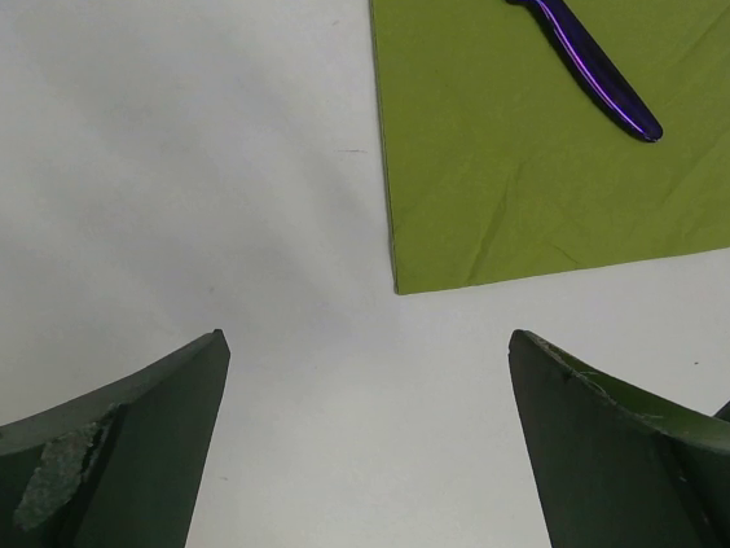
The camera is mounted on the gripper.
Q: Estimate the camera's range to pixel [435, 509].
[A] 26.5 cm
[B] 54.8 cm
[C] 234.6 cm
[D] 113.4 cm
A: [A]
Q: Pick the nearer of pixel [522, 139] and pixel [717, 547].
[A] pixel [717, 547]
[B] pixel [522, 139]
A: [A]
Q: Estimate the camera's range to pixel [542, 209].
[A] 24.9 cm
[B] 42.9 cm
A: [A]
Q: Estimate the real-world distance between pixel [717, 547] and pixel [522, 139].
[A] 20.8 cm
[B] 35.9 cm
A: [A]
